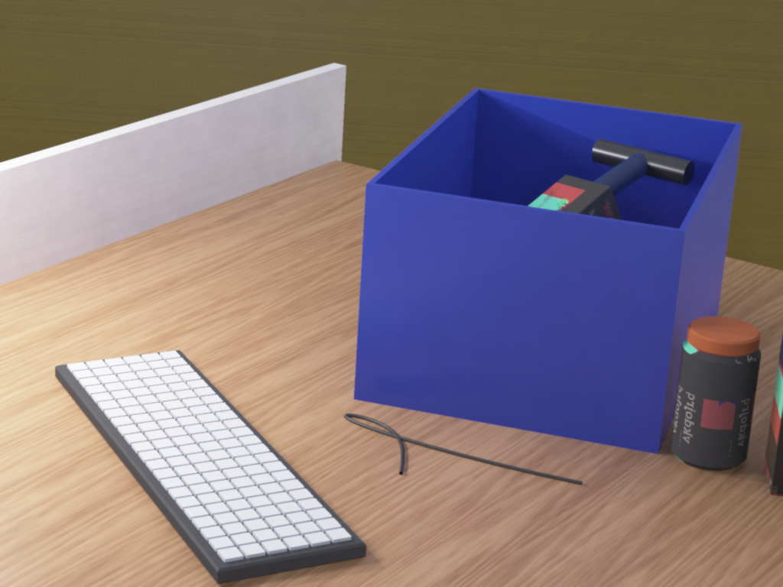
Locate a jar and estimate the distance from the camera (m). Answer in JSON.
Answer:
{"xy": [716, 393], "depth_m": 1.726}

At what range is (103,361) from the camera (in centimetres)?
187.7

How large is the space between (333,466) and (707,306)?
19.94 inches

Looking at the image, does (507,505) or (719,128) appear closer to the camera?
(507,505)

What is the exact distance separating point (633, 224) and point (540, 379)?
18.0 cm

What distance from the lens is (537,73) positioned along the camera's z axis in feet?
13.91

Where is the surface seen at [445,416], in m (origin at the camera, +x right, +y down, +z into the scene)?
(0.052, 0.118, 1.838)

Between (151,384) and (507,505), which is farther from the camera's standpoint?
(151,384)

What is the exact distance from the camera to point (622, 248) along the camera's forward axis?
173.1 centimetres

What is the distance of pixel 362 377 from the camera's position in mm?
1852

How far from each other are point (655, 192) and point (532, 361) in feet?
1.31

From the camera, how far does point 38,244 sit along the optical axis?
2.13 m

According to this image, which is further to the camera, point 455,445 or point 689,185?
point 689,185

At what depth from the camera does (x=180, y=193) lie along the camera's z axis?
233.1cm

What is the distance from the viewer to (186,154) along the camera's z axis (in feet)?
7.62

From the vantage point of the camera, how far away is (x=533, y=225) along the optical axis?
174.9 centimetres

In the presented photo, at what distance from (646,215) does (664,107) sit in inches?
85.71

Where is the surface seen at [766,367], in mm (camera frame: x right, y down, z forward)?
(393, 77, 2003)
